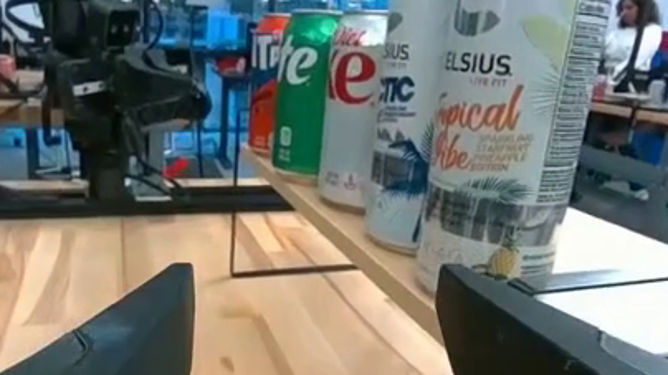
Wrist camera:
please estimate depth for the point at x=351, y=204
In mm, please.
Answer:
344
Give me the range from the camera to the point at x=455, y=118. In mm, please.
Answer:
226
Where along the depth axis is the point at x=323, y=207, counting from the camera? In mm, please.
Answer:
350
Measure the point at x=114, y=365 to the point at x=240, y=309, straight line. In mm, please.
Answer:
434
